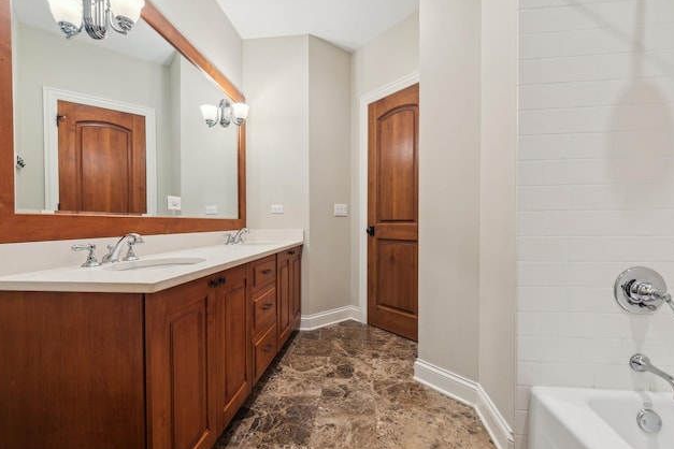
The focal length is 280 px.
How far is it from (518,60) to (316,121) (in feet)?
6.14

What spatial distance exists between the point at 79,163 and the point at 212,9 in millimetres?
1740

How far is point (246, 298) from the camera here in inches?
58.2

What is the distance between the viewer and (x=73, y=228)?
1140mm

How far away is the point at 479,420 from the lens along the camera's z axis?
1.43 m

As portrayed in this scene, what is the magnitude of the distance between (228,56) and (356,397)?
2.78m

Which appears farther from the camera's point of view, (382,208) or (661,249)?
(382,208)

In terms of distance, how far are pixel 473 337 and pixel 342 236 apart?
160 cm

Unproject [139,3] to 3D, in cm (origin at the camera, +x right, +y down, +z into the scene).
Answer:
(-91, -102, 131)

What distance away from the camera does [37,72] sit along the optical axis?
1.03 m

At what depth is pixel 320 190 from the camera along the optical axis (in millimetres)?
2728

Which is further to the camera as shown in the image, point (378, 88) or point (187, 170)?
point (378, 88)

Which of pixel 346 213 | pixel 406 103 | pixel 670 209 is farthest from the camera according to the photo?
pixel 346 213

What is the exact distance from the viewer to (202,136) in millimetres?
2099

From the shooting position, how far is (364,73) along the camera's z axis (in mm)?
2803

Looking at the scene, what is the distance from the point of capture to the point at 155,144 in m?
1.60

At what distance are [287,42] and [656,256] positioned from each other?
9.64 feet

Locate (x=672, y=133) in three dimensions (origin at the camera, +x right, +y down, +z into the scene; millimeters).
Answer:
(1197, -324, 1024)

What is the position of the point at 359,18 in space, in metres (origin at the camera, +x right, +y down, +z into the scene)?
(0.19, -1.76, 2.44)

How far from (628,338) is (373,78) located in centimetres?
257

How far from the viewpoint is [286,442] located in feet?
4.24

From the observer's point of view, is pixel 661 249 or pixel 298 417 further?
pixel 298 417

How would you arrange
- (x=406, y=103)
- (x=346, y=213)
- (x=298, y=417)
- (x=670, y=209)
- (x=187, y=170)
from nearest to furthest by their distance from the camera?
(x=670, y=209), (x=298, y=417), (x=187, y=170), (x=406, y=103), (x=346, y=213)
